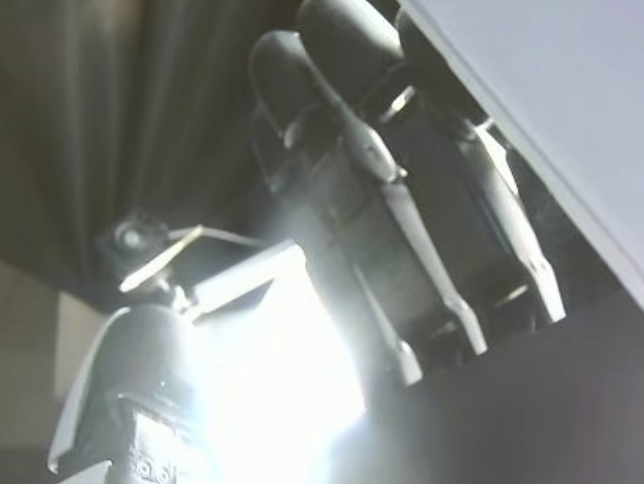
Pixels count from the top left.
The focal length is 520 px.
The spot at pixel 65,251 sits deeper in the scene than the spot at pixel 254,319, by 32 cm.
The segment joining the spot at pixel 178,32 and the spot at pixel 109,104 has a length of 15 cm.
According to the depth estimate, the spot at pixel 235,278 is 54 cm from the camera.
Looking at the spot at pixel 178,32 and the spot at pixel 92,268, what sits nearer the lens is the spot at pixel 178,32.
